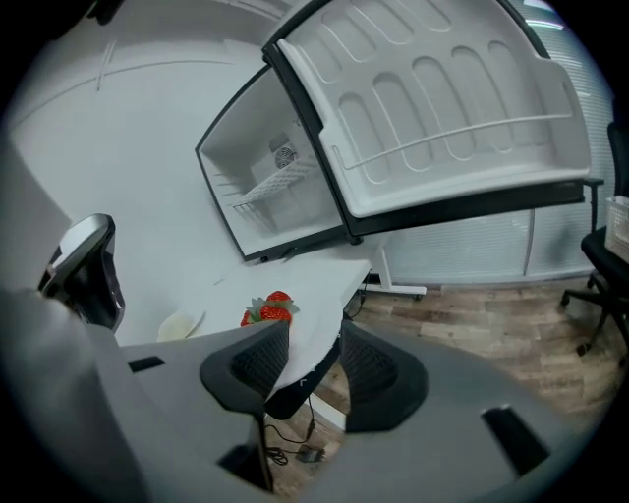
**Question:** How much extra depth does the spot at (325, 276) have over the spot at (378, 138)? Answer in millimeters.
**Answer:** 74 millimetres.

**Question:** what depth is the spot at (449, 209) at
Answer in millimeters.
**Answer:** 152 millimetres.

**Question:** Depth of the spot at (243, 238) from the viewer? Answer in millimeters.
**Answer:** 500 millimetres.

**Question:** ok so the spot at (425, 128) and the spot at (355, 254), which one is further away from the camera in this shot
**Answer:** The spot at (355, 254).

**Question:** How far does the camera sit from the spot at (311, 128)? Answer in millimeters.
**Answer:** 204 millimetres.

